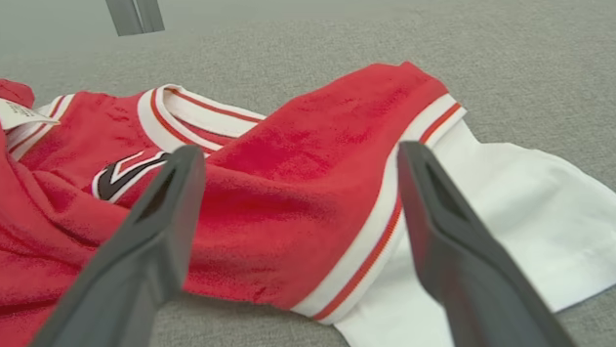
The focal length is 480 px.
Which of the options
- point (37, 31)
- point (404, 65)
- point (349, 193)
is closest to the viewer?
point (349, 193)

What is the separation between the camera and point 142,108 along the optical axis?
0.284 m

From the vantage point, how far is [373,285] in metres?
0.202

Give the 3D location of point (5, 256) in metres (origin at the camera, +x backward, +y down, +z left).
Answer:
(-0.199, 0.035, 0.127)

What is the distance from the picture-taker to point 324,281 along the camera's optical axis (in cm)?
18.8

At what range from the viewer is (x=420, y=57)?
0.347 metres

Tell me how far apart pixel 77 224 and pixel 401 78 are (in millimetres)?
168

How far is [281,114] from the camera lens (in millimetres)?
230

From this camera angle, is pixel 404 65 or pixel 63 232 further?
pixel 404 65

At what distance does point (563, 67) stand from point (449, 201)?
0.292 metres

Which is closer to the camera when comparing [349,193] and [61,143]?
[349,193]

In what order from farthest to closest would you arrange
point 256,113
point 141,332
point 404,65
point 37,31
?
point 37,31, point 256,113, point 404,65, point 141,332

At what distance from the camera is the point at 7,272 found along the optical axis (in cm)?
19.5

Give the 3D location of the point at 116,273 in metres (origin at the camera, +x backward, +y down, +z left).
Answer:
(-0.075, 0.015, 0.030)

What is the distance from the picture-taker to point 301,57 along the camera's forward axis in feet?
1.180

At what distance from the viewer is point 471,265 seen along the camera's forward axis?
0.078 m

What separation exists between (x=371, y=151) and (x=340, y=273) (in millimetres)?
56

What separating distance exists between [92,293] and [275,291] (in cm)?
12.3

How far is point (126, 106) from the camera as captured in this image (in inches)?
11.69

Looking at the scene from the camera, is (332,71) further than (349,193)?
Yes

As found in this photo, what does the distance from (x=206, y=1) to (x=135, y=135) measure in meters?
0.491

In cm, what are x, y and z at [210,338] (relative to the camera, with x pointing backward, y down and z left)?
(-19.8, 6.5, 3.9)

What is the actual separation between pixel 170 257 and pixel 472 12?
39.6 cm
